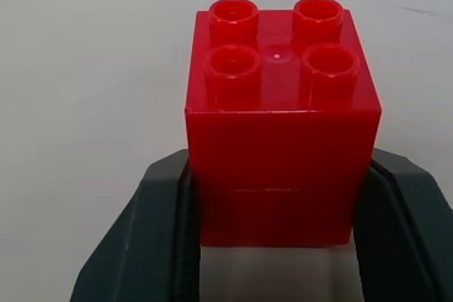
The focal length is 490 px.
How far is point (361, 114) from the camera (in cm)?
7.5
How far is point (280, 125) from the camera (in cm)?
7.6
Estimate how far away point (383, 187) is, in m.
0.075
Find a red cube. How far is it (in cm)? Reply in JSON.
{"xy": [284, 111], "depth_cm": 7.5}
